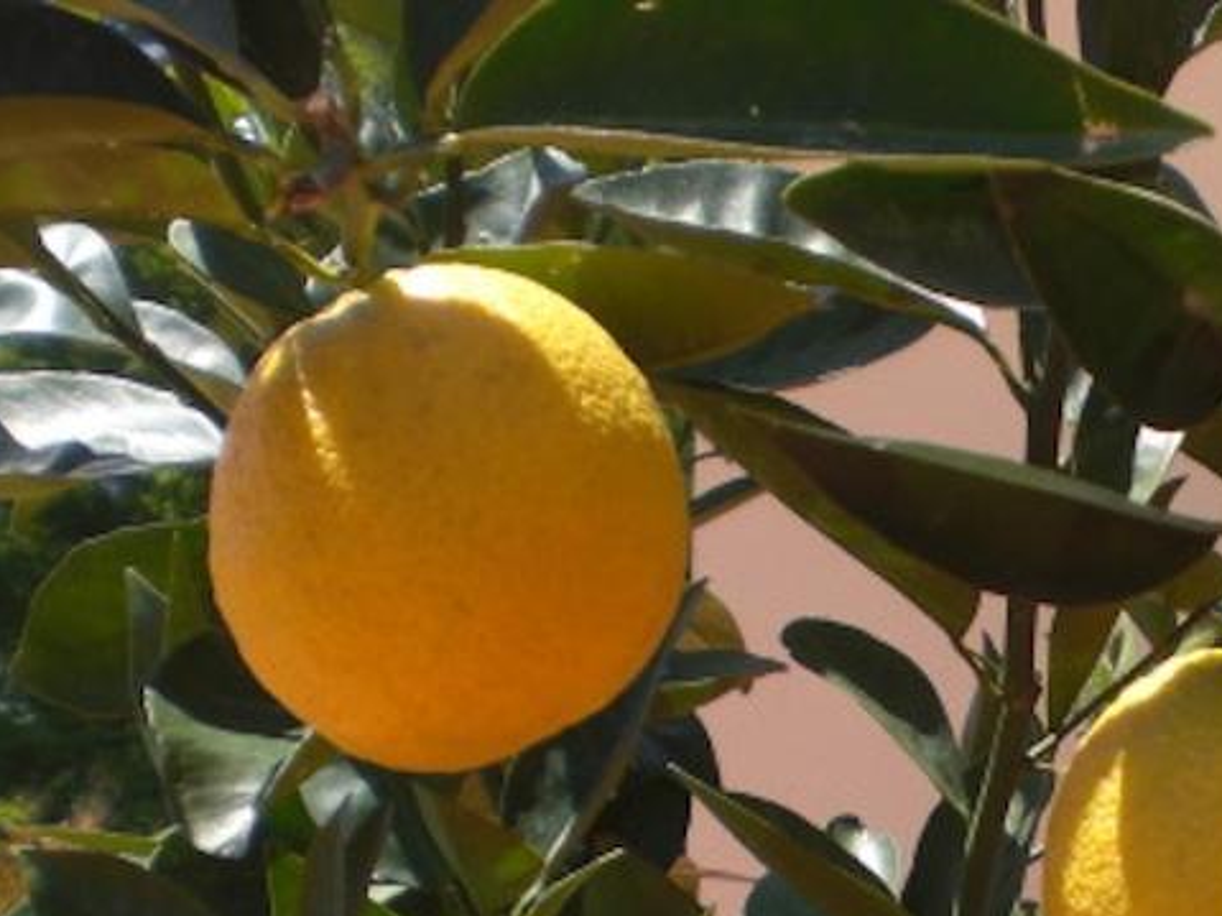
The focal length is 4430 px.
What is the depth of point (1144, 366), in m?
0.690
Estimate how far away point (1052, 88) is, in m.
0.682
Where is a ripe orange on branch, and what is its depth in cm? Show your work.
Location: (450, 521)
Edges: (406, 766), (485, 269)
Apparent span = √((485 − 406)² + (766 − 269)²) = 503 px
Real span ≈ 7.8 cm
Depth = focal length × real span / apparent span = 4430 × 7.8 / 503 = 68.7 cm
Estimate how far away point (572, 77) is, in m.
0.686
